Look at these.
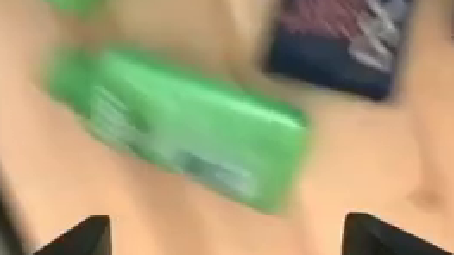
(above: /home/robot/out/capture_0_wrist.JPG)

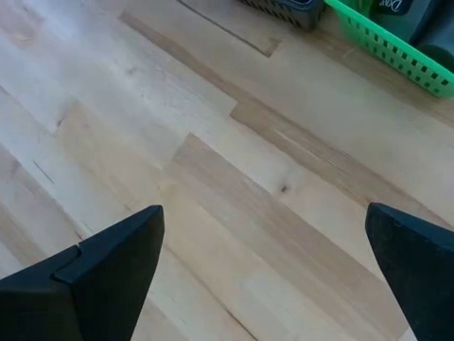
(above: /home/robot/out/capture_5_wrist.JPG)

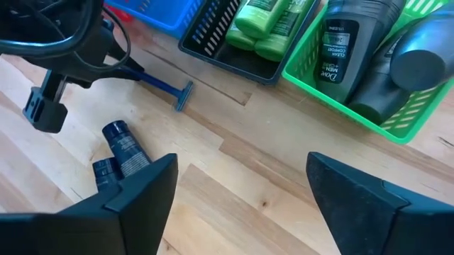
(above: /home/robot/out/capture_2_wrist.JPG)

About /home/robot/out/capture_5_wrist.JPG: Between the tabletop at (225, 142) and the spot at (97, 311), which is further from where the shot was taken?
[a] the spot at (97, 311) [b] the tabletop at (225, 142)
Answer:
[b] the tabletop at (225, 142)
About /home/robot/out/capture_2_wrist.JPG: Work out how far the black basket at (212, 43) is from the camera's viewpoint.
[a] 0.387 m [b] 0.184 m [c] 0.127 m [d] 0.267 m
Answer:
[d] 0.267 m
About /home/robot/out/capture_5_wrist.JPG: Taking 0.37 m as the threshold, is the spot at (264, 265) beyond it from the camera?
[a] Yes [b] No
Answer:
[b] No
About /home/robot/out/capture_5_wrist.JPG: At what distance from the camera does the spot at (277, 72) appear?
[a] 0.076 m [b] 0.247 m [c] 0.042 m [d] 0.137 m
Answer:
[b] 0.247 m
